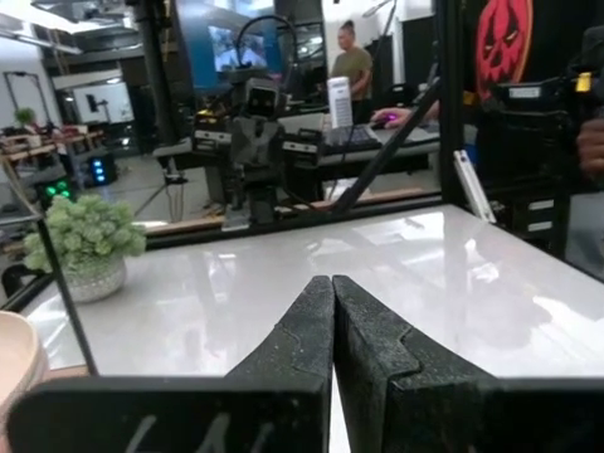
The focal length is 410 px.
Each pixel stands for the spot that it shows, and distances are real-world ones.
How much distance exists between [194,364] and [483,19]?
80.2cm

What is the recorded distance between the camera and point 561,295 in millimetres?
437

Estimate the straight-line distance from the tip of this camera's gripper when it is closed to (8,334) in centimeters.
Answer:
30.9

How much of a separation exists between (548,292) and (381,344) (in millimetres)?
459

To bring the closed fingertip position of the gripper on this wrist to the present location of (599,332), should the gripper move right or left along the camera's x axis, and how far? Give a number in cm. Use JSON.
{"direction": "right", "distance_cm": 26.2}

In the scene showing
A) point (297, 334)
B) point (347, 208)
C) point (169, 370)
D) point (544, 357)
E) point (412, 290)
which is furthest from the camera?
point (347, 208)

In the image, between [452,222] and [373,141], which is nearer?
[452,222]

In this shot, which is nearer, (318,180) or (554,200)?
(554,200)

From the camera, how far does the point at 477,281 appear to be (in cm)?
49.2

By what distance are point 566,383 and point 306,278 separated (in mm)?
528

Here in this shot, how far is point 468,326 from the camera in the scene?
1.337 ft

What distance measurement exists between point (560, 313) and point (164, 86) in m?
0.976

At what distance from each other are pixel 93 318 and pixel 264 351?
0.541 metres

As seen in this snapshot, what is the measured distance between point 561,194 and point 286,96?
59.7cm

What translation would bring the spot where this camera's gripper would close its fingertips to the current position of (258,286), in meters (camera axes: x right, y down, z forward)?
(-0.068, 0.062, 0.448)

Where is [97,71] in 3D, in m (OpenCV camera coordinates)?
(-2.236, -1.697, 4.400)

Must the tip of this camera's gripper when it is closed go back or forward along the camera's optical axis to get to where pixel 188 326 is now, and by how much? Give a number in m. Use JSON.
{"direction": "forward", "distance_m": 0.369}

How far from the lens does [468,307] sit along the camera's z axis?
0.440 m

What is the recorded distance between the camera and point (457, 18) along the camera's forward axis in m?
0.710

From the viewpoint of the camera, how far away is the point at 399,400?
57 mm

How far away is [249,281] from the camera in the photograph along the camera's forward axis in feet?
1.886

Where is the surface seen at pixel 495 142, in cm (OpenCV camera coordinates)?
(39.1, -16.9, 83.0)

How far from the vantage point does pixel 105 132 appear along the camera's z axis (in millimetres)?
4549

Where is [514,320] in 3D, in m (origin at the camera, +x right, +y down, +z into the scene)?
(0.211, 0.094, 0.407)

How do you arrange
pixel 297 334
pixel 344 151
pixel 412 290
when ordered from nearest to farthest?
pixel 297 334, pixel 412 290, pixel 344 151

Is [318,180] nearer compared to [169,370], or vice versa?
[169,370]

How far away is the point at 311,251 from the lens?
656 mm
